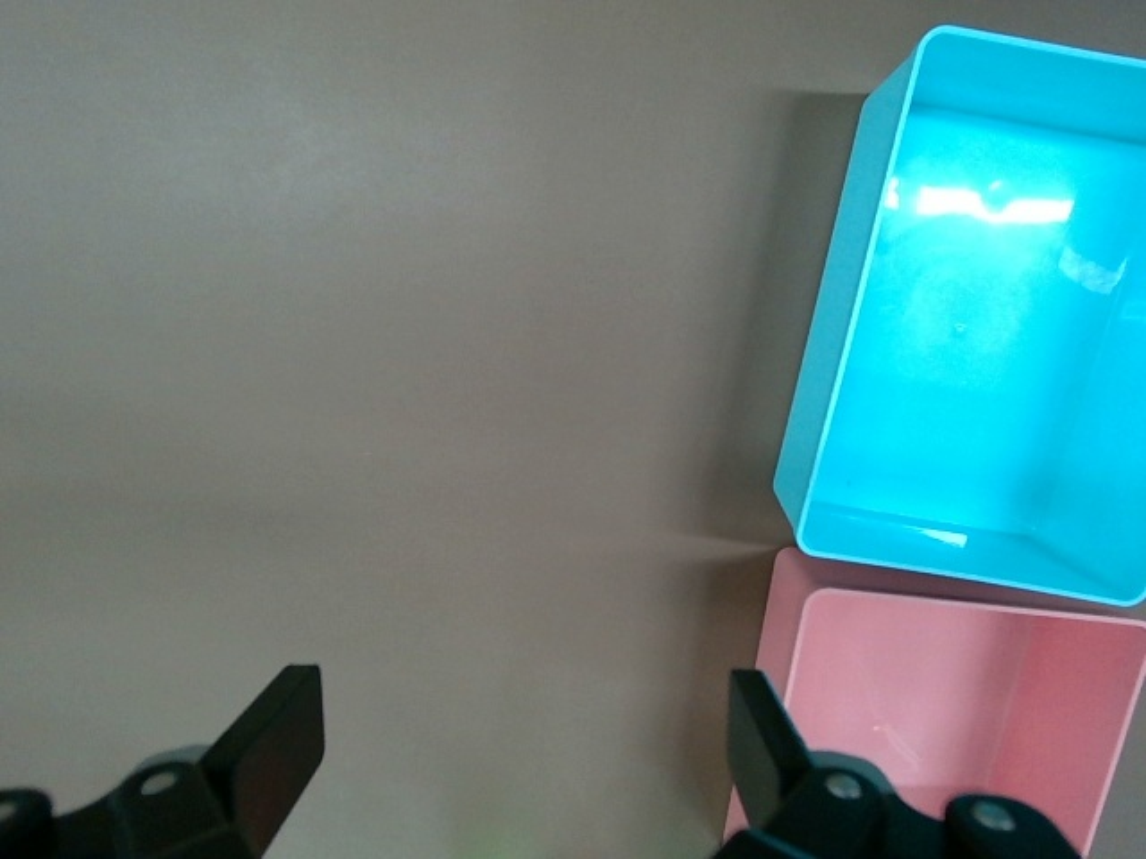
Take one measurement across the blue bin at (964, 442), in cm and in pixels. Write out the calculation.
Actual size ≈ 32.5 cm
Opposite edges: (954, 574), (1041, 43)
Apparent size = √((1041 − 954)² + (574 − 43)²) = 538 px
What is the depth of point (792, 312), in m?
0.520
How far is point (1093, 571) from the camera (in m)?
0.491
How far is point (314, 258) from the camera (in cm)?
51.4
